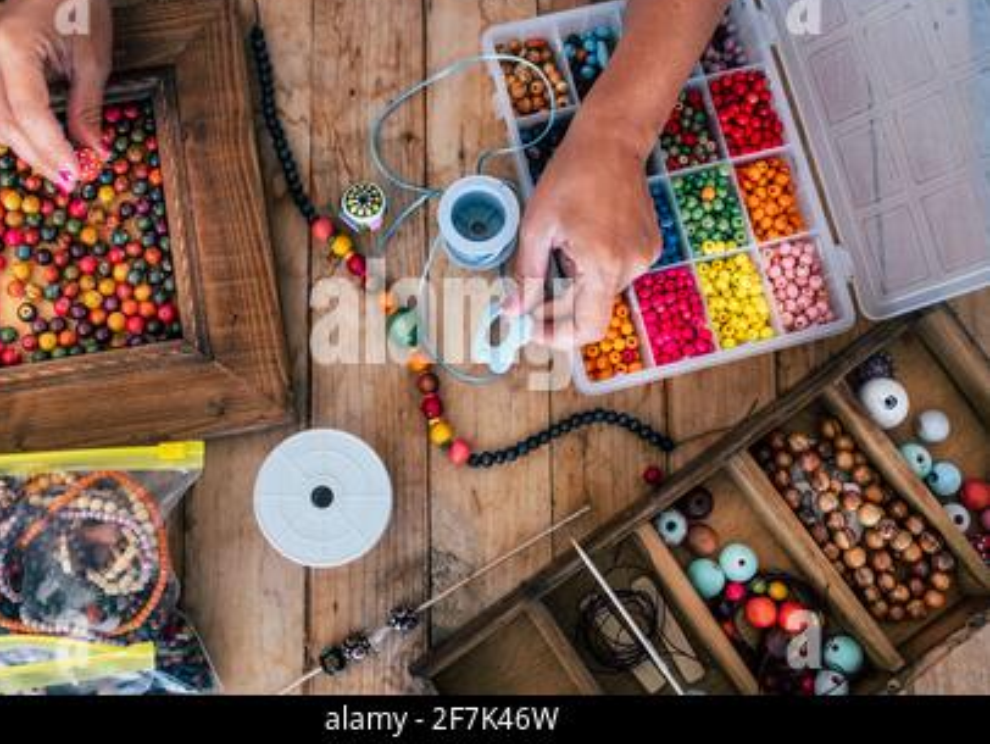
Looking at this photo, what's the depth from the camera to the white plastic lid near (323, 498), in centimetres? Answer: 92.2
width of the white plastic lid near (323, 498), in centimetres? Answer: 8.5
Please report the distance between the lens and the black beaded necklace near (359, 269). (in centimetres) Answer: 96.5
